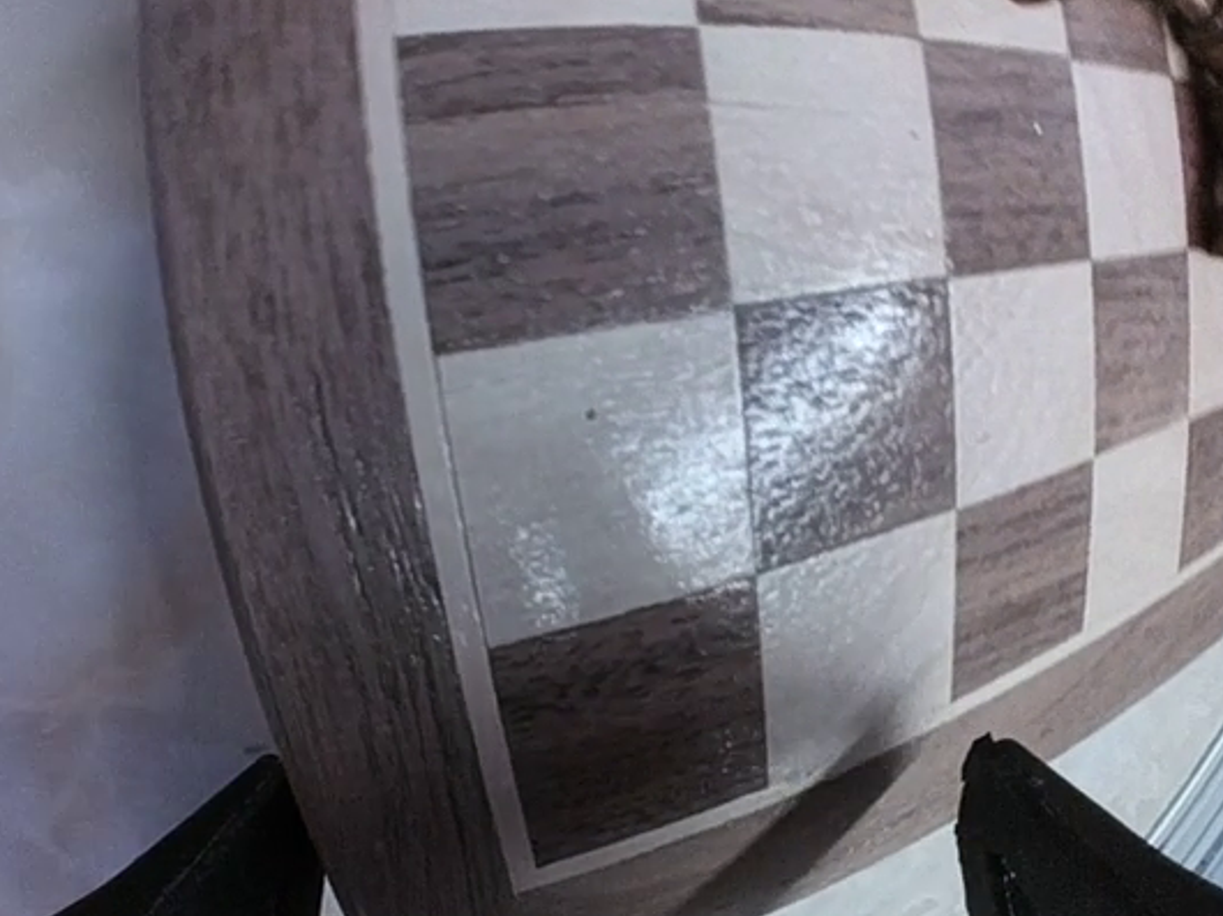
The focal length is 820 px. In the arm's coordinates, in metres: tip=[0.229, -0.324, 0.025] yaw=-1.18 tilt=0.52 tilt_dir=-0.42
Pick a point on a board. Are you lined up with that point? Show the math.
Board: at (582, 259)
Where the gripper would land: (638, 802)
Error right in the picture ≈ -0.007 m
Error up in the picture ≈ 0.066 m
Picture right, in the arm's axes = (cos(yaw), sin(yaw)) = (cos(-1.18), sin(-1.18)) = (0.381, -0.925)
Picture up, in the arm's axes = (-sin(yaw), cos(yaw)) = (0.925, 0.381)
Move = error right * picture right + error up * picture up = -0.007 * (0.381, -0.925) + 0.066 * (0.925, 0.381) = (0.058, 0.032) m
Target = tip + move = (0.229, -0.324) + (0.058, 0.032) = (0.287, -0.292) m
Distance to move = sqrt(0.058^2 + 0.032^2) = 0.066 m
Lined up (within 0.02 m)? 0.066 >= 0.02, so no
